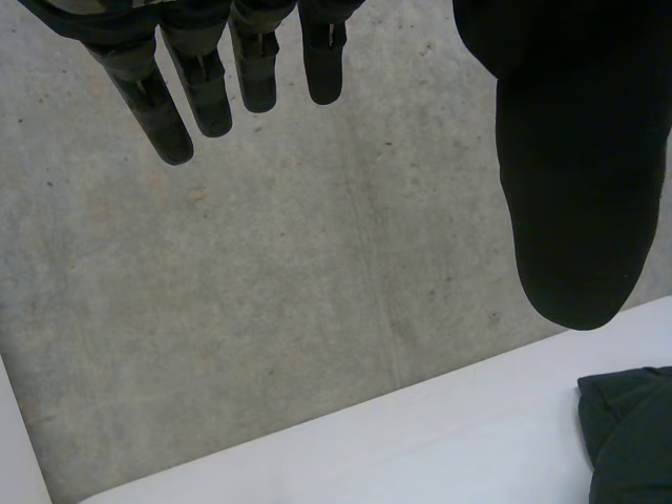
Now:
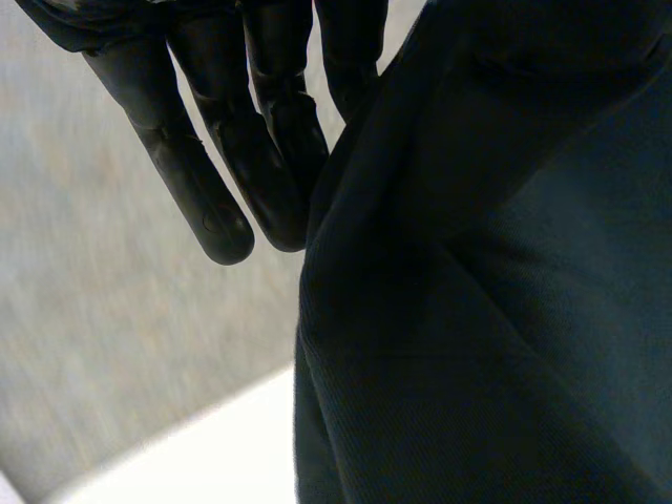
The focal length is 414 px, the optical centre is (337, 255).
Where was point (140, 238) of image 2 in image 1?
[213, 267]
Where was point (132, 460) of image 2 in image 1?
[158, 479]
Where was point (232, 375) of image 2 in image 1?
[268, 413]
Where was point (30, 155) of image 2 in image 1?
[138, 176]
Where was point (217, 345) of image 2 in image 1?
[260, 381]
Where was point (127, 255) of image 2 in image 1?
[198, 280]
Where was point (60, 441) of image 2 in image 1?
[96, 445]
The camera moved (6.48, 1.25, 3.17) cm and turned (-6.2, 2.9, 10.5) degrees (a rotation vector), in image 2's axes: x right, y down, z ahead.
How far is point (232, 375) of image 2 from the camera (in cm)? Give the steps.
Match in image 1: (268, 413)
Lens distortion: small
Corrected for the turn = (268, 413) rotated by (6.2, -2.9, -10.5) degrees = (274, 376)
Disparity in x = 274 - 232 = 42 px
Pixels from centre = 274 - 337 = -63 px
Depth = (focal length · move right - pixels from centre · move ahead) / disparity = (414 · 6.48 - (-63) · 3.17) / 42 = (2682.72 - (-199.71)) / 42 = 2882.43 / 42 = 68.6 cm
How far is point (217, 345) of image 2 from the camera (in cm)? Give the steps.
Match in image 1: (260, 381)
Lens distortion: small
Corrected for the turn = (260, 381) rotated by (6.2, -2.9, -10.5) degrees = (261, 348)
Disparity in x = 261 - 217 = 44 px
Pixels from centre = 261 - 337 = -76 px
Depth = (focal length · move right - pixels from centre · move ahead) / disparity = (414 · 6.48 - (-76) · 3.17) / 44 = (2682.72 - (-240.92)) / 44 = 2923.64 / 44 = 66.4 cm
